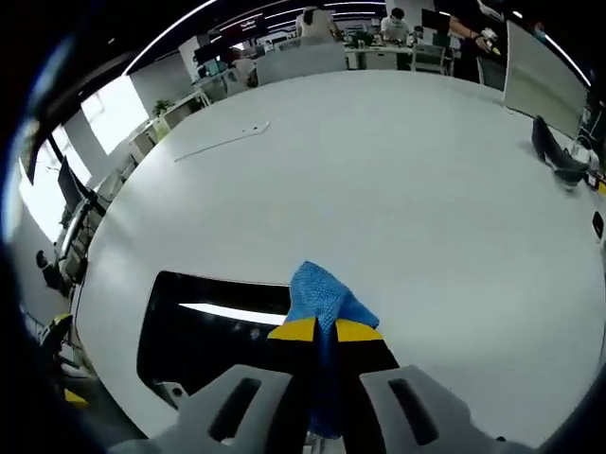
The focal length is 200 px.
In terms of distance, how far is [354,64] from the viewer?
224.8 centimetres

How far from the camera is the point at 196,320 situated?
0.159m

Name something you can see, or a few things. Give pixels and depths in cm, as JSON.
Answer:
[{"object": "cloth", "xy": [322, 295], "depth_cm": 10.9}]

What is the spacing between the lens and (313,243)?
7.56 inches

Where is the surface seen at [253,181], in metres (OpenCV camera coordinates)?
(-0.085, -0.071, 0.274)

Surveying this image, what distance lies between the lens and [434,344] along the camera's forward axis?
11.6 centimetres

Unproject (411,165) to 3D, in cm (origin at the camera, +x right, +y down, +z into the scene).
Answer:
(13.1, -8.5, 23.2)

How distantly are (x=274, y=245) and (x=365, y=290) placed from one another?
3.94 inches

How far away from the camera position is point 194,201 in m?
0.281

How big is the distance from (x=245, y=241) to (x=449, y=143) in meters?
0.344

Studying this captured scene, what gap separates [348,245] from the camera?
18.3 centimetres

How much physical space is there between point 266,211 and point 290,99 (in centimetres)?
44.7

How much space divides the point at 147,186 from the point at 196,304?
452mm

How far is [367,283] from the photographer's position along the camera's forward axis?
0.521 ft

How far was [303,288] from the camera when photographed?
4.54 inches

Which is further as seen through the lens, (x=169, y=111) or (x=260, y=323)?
(x=169, y=111)

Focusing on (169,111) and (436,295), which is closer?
(436,295)

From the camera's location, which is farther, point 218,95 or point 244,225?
point 218,95
